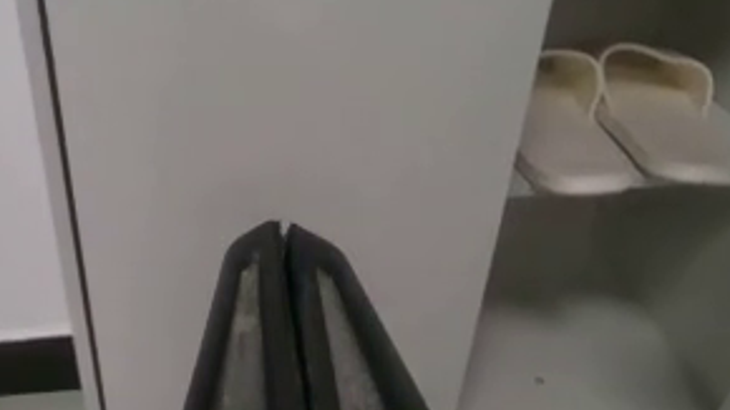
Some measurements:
(1) How far off is the spot at (444, 114) from the spot at (665, 358), in m? Round it. Reply in plain English.
Solution: Around 0.38 metres, point to point.
(2) Estimate the camera's range to the spot at (212, 79). Report lengths in m. Round it. Reply in plain English.
Solution: Estimated at 0.36 metres.
(3) How long would a straight line from the spot at (1, 388) to the spot at (555, 260) be, in m? Round it. Reply in plain English.
Solution: My estimate is 0.52 metres.
(4) How much farther than the spot at (706, 265) is the spot at (555, 260) from the camera, in m? Round it. Reply in plain English.
Solution: I'd say 0.12 metres.
